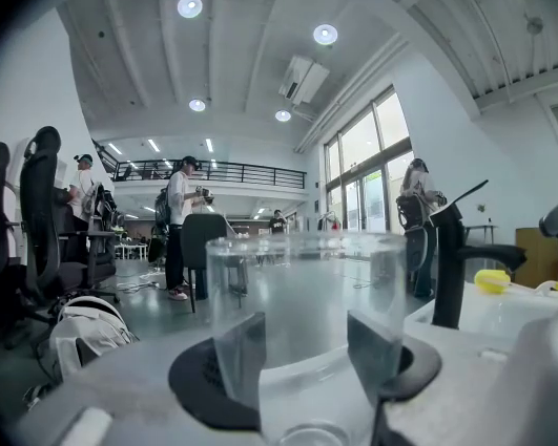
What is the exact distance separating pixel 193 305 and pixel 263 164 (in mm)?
5806

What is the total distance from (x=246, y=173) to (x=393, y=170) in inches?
192.39

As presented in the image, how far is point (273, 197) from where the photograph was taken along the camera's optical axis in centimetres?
599.9

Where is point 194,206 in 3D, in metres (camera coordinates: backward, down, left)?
(-1.862, -0.211, 1.020)

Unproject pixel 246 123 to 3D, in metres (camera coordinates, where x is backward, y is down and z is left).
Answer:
(-5.877, -3.972, 1.382)

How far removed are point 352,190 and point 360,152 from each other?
3.617ft

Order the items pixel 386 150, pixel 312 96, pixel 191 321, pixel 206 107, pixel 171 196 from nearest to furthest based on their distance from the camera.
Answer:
pixel 191 321 < pixel 171 196 < pixel 386 150 < pixel 312 96 < pixel 206 107

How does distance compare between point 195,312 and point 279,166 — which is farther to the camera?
point 279,166

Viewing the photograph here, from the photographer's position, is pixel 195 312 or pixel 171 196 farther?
pixel 171 196

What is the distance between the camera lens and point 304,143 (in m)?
5.919

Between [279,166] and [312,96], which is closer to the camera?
[312,96]

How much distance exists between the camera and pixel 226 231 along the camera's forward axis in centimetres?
119.1

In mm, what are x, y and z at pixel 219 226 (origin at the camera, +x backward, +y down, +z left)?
(-1181, 20, 450)

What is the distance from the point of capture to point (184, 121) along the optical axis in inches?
211.33

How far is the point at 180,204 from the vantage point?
165.7cm

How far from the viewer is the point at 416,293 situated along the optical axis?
4.167 ft

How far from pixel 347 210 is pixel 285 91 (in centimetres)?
393.6

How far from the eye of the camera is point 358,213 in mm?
3903

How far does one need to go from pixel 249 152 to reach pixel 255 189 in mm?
1586

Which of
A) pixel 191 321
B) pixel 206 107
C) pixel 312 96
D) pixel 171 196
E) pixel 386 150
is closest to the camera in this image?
pixel 191 321

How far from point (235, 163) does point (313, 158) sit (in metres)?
2.975

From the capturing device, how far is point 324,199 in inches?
212.41

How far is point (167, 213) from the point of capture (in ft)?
5.497
